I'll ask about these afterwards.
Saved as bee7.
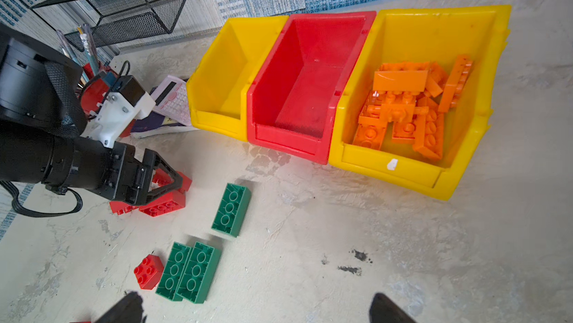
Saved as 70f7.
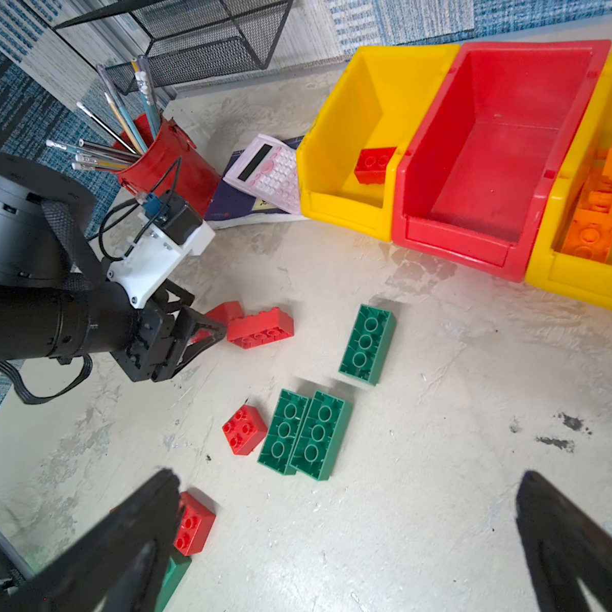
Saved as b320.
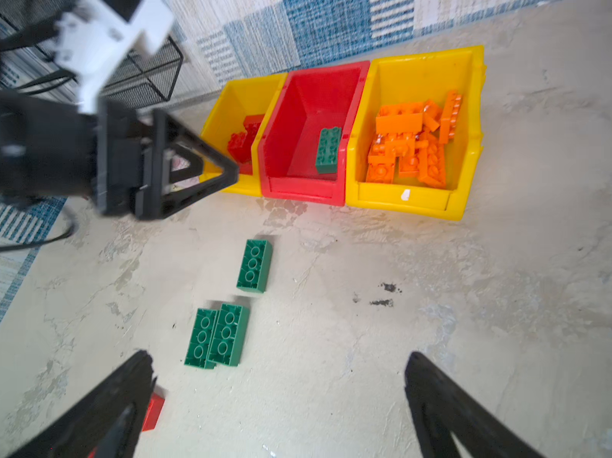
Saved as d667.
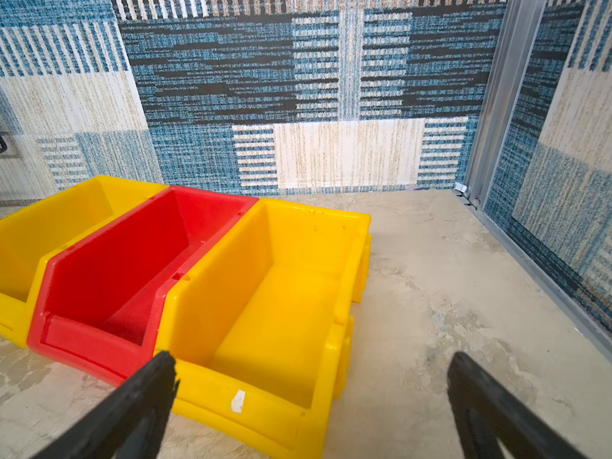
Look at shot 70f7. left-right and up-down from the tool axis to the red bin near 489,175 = Right: 147 mm, up: 38 mm.
